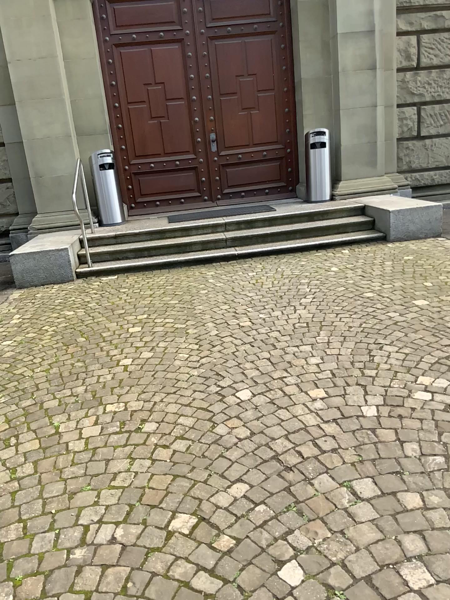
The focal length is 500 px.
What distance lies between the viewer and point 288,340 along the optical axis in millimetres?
3564

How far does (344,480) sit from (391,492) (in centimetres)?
19

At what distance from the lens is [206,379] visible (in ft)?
10.2

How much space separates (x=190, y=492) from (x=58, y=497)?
0.58 metres

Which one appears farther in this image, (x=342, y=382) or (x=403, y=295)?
(x=403, y=295)

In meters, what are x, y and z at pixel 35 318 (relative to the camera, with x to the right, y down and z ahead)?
(-1.76, 0.24, 4.66)

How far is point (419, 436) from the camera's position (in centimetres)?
230

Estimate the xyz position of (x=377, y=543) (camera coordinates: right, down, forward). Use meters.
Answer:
(0.53, 0.87, 1.74)

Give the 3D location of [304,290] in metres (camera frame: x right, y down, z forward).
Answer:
(0.74, -0.03, 4.59)

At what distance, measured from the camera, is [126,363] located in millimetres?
3439

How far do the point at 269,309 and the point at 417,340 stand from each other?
1.29 metres

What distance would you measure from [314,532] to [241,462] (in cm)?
53

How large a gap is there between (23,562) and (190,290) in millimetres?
3338

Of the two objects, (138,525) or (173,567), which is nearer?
(173,567)

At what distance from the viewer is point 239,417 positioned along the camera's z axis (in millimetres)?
2637

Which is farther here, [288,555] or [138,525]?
[138,525]

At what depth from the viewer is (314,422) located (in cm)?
251

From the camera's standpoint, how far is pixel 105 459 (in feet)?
7.83

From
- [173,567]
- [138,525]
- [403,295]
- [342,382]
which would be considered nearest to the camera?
[173,567]

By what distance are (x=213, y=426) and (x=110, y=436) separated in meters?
0.53

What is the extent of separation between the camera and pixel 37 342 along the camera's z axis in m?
4.05

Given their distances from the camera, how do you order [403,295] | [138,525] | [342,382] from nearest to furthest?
[138,525]
[342,382]
[403,295]

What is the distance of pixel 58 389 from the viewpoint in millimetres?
3172
